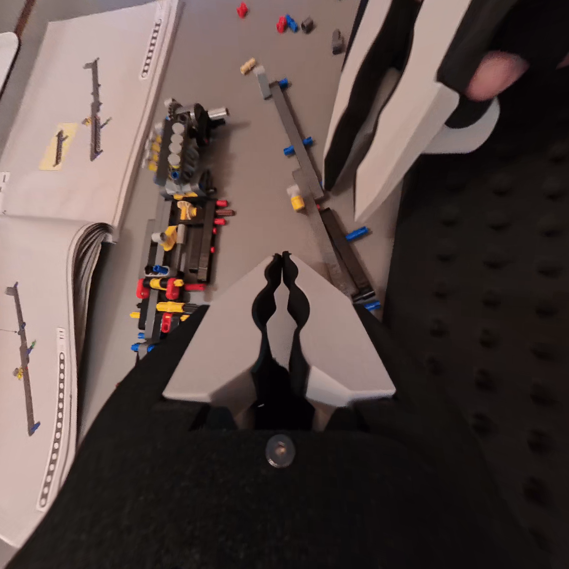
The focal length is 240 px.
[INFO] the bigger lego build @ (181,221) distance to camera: 19 cm
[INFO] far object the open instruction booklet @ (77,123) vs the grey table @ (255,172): the open instruction booklet
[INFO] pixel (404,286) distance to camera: 14 cm
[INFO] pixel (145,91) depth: 24 cm
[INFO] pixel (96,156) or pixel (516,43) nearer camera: pixel (516,43)
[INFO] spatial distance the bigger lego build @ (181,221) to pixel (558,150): 25 cm
